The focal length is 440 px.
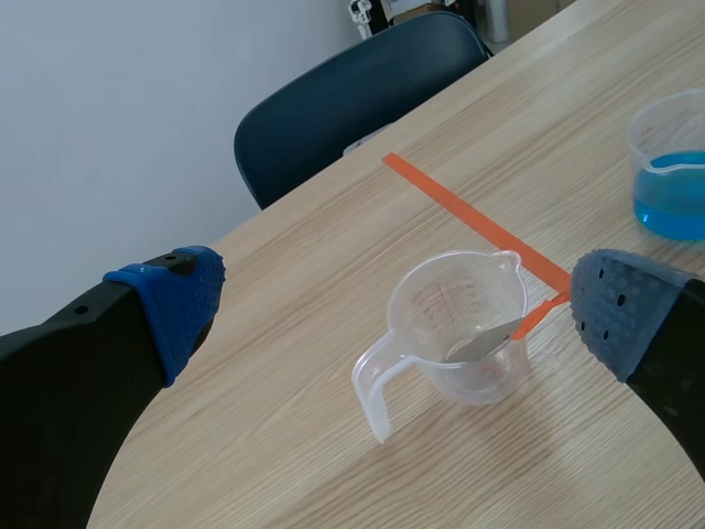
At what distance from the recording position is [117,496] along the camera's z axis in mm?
395

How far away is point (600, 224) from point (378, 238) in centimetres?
21.9

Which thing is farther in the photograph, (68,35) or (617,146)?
(68,35)

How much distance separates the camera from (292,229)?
1.834 ft

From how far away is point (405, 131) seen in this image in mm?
605

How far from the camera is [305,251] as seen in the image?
519 millimetres

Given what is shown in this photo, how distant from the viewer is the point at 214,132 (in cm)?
117.1

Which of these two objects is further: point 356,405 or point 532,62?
point 532,62

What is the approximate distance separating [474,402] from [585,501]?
0.087 m

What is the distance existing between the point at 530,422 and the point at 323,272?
26.3 cm

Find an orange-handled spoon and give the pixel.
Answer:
(501, 335)

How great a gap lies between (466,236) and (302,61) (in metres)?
1.274

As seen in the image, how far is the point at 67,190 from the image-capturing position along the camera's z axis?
86.0cm

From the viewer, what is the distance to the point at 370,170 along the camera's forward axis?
0.577 m

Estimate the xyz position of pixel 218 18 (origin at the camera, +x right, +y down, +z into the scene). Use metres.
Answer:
(-0.376, -0.695, 1.172)

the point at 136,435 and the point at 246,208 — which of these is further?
the point at 246,208

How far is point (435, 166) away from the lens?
0.530 m

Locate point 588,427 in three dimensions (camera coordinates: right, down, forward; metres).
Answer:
(0.155, 0.103, 0.285)
